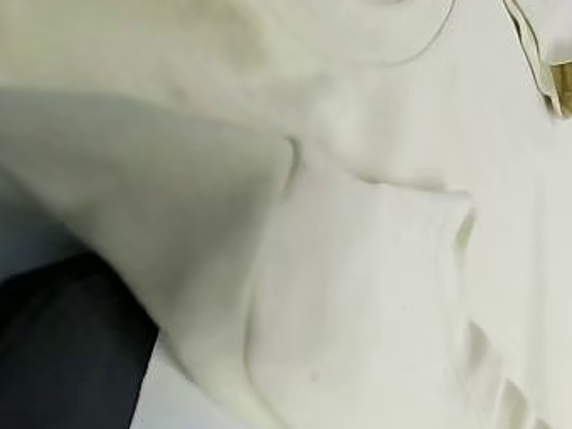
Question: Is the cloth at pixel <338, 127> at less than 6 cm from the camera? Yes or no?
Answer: no

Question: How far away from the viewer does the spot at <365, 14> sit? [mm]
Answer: about 133 mm

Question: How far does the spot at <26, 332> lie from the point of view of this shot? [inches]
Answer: about 2.6 in

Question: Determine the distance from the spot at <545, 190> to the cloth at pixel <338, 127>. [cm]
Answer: about 16.1 cm

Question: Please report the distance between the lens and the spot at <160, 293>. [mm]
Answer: about 84 mm

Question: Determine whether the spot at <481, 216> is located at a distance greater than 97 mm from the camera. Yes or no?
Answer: yes

